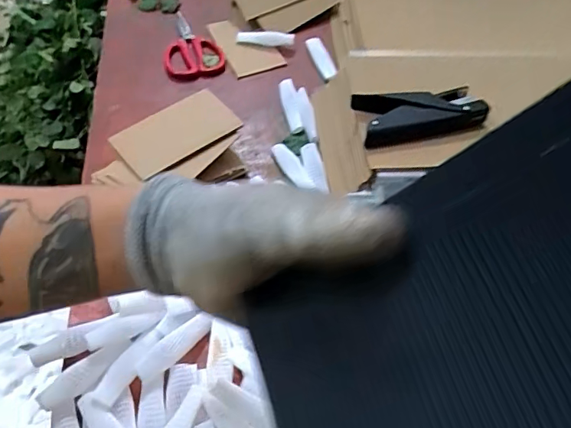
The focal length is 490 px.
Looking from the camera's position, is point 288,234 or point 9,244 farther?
point 9,244

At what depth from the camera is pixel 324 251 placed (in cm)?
17.5

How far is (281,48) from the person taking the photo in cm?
78.1

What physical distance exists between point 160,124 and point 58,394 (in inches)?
12.41

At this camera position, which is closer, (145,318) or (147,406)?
(147,406)

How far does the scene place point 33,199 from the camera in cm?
26.7

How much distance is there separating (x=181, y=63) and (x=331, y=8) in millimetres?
273

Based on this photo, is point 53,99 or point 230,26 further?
point 53,99

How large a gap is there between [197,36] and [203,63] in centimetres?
8.3

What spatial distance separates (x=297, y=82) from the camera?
728mm

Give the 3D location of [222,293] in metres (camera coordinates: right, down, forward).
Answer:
(-0.028, 0.035, 0.213)

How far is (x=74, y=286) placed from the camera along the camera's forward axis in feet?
0.84

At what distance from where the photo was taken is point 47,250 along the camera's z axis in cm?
25.2

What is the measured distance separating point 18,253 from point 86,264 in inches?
1.64

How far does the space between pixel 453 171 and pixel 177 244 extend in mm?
117

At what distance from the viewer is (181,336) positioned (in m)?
0.46

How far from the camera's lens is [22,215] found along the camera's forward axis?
0.857 ft

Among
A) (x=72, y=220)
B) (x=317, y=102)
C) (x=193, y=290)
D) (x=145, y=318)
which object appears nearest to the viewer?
(x=193, y=290)

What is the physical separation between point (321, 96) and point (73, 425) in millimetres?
502

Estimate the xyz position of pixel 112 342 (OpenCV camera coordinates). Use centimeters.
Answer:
(-16.3, 12.1, 46.0)

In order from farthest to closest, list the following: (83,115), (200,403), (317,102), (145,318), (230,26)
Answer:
(83,115)
(230,26)
(317,102)
(145,318)
(200,403)

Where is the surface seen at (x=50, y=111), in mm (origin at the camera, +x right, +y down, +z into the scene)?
(-554, -242, 1150)

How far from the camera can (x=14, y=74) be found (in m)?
1.33
